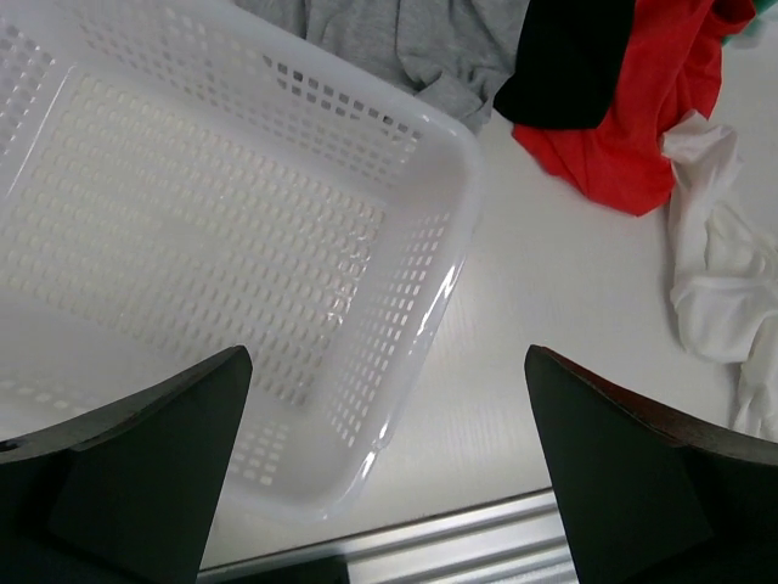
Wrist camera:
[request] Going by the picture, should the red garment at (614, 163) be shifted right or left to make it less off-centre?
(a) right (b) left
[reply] (b)
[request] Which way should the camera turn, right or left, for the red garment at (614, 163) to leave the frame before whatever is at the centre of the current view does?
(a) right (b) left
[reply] (b)
